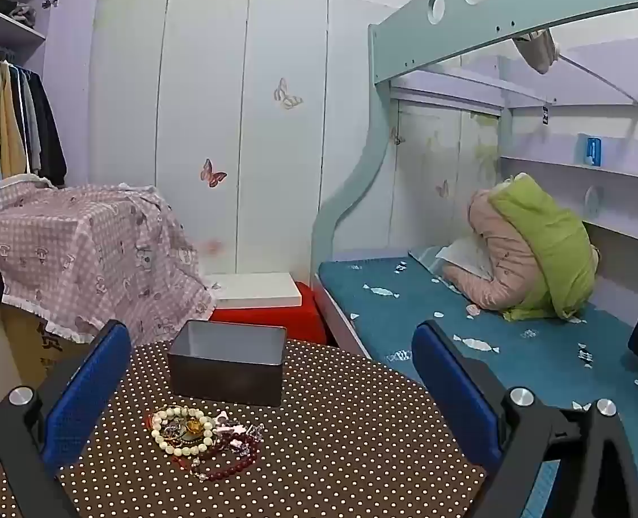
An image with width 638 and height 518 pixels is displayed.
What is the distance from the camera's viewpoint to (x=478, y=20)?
30.12 inches

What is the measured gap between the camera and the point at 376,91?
5.202ft

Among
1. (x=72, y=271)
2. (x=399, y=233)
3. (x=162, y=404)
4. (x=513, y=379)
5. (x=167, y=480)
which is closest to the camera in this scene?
(x=167, y=480)

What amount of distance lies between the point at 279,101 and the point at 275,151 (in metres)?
0.241

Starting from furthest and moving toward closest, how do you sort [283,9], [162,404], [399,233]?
[399,233] → [283,9] → [162,404]

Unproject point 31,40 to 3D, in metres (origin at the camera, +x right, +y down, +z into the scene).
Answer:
(-1.317, -1.005, 0.968)

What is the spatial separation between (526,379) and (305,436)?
0.831 metres

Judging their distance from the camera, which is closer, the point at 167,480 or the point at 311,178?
the point at 167,480

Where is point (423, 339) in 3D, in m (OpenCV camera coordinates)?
(0.034, 0.026, 0.109)

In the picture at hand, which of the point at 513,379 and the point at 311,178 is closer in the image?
the point at 513,379

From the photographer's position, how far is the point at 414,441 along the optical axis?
14.35 inches

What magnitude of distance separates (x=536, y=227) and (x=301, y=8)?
145.9 centimetres

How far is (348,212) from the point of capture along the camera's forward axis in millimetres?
1753

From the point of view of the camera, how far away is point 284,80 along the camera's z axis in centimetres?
149.1

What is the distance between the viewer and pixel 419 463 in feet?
1.078

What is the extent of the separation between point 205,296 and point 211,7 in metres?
1.348

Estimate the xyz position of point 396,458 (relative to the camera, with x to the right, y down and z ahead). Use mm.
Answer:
(92, 222, 339)

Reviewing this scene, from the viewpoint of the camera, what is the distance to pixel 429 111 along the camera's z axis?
1702 millimetres

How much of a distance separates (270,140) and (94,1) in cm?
115.3

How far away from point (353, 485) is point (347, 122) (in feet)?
5.258

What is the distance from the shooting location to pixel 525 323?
3.929 feet

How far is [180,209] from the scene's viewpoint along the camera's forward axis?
1.557 m

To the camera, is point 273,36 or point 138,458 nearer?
point 138,458
